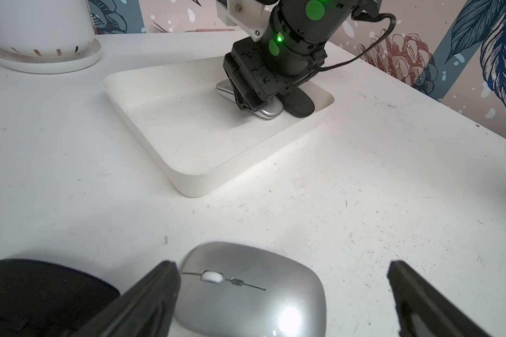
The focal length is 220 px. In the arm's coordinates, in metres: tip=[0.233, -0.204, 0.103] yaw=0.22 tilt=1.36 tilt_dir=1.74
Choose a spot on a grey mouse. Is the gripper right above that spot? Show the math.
Grey mouse: at (250, 297)
Going straight down, the gripper lands at: (259, 322)
Gap right in the picture ≈ -0.007 m
Gap up in the picture ≈ 0.013 m
Picture right, in the arm's axes = (cos(yaw), sin(yaw)) = (cos(0.22), sin(0.22)) = (0.976, 0.218)
Picture up, in the arm's axes = (-sin(yaw), cos(yaw)) = (-0.218, 0.976)
Move = gap right × picture right + gap up × picture up = -0.007 × (0.976, 0.218) + 0.013 × (-0.218, 0.976) = (-0.010, 0.011) m
Goal = tip + move = (0.233, -0.204) + (-0.010, 0.011) = (0.223, -0.193) m
Length of the move = √((-0.010)² + 0.011²) = 0.015 m
Lined up (within 0.02 m)? 0.015 < 0.02, so yes
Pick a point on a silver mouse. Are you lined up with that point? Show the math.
Silver mouse: at (267, 114)
Going straight down, the gripper lands at: (259, 322)
Gap right in the picture ≈ -0.008 m (as if seen from straight overhead; perspective puts the point's pixel right of the landing spot)
Gap up in the picture ≈ 0.238 m
Picture right, in the arm's axes = (cos(yaw), sin(yaw)) = (cos(0.22), sin(0.22)) = (0.976, 0.218)
Picture up, in the arm's axes = (-sin(yaw), cos(yaw)) = (-0.218, 0.976)
Move = gap right × picture right + gap up × picture up = -0.008 × (0.976, 0.218) + 0.238 × (-0.218, 0.976) = (-0.060, 0.231) m
Goal = tip + move = (0.233, -0.204) + (-0.060, 0.231) = (0.173, 0.027) m
Length of the move = √((-0.060)² + 0.231²) = 0.239 m
Lined up (within 0.02 m)? 0.239 ≥ 0.02, so no
